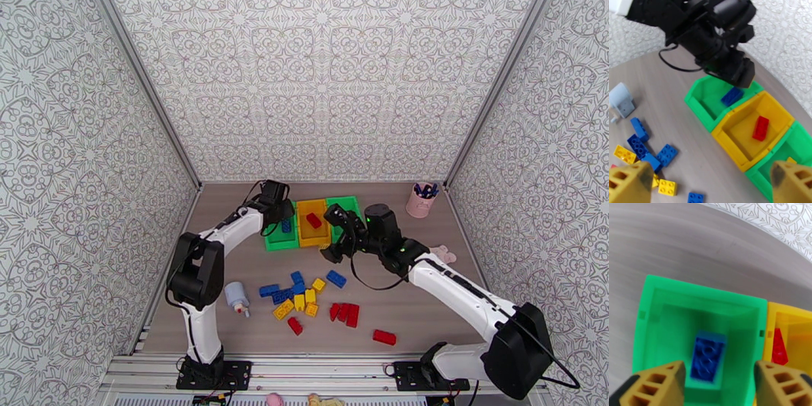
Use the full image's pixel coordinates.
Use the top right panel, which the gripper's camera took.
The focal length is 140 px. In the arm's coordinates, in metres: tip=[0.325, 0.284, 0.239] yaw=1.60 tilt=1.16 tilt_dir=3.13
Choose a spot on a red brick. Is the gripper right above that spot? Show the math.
Red brick: pixel (760, 128)
Where the gripper would land: (705, 189)
Offset right in the image ≈ 0.141 m
Offset up in the image ≈ 0.150 m
Image right, in the arm's axes = (cos(yaw), sin(yaw)) = (cos(1.60), sin(1.60)) = (-0.029, 1.000)
Image up, in the arm's axes = (-sin(yaw), cos(yaw)) = (-1.000, -0.029)
Move = offset right · image right + offset up · image up = 0.141 · (-0.029, 1.000) + 0.150 · (-1.000, -0.029) = (-0.154, 0.137) m
New position = tip + move = (0.325, 0.284) + (-0.154, 0.137) = (0.171, 0.421) m
Distance to move = √((-0.154)² + 0.137²) = 0.206 m
Lined up (within 0.02 m)? 0.206 ≥ 0.02, so no
